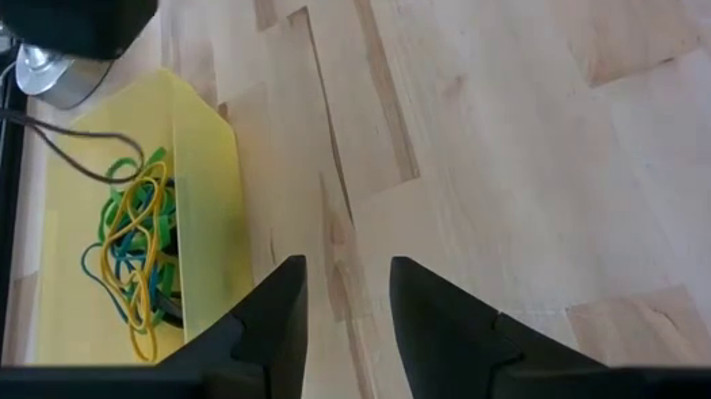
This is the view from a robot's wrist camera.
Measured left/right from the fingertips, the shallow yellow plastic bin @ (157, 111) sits 11.6 cm left.
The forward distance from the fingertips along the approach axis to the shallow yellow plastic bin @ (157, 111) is 20.7 cm.
